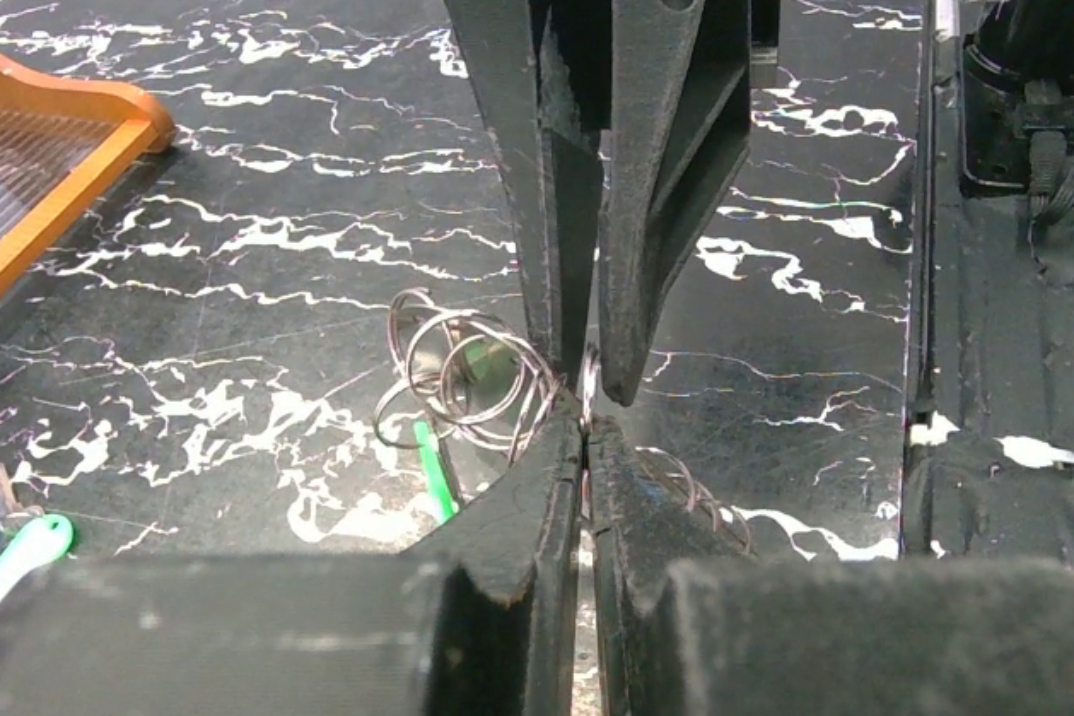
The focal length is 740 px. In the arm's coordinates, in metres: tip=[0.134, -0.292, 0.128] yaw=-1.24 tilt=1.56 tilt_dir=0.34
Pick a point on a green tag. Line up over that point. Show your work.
Green tag: pixel (38, 545)
Where the gripper would land: (627, 617)
Offset right in the image ≈ -0.223 m
Offset up in the image ≈ 0.031 m
Image right, in the arm's axes = (cos(yaw), sin(yaw)) = (cos(-1.24), sin(-1.24)) = (0.325, -0.946)
Image up, in the arm's axes = (-sin(yaw), cos(yaw)) = (0.946, 0.325)
Move = offset right × image right + offset up × image up = -0.223 × (0.325, -0.946) + 0.031 × (0.946, 0.325) = (-0.043, 0.221) m
Target = tip + move = (0.134, -0.292) + (-0.043, 0.221) = (0.091, -0.071) m
Distance to move = √((-0.043)² + 0.221²) = 0.225 m
Lined up to begin with (within 0.02 m)? 0.225 ≥ 0.02, so no
